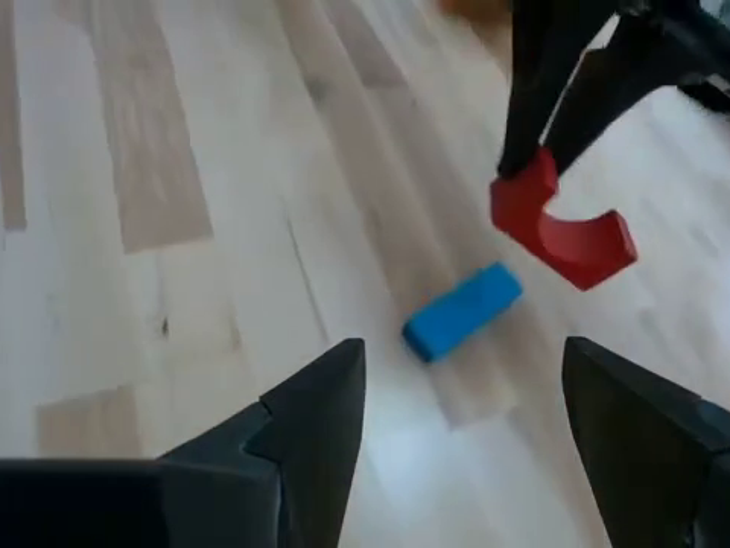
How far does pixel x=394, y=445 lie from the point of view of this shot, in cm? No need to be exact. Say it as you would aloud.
Twenty-five centimetres.
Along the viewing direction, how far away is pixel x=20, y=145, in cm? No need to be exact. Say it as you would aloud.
Thirty-one centimetres.
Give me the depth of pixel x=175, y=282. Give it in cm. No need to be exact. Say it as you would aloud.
Twenty-seven centimetres.
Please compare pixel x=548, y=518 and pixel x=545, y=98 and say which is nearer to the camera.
Pixel x=545, y=98.
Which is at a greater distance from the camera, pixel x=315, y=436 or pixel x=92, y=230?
Pixel x=92, y=230.
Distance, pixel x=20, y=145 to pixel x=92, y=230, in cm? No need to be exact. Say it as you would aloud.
Eight centimetres.
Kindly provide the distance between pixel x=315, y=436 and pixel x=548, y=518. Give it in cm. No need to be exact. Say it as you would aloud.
Twenty-one centimetres.
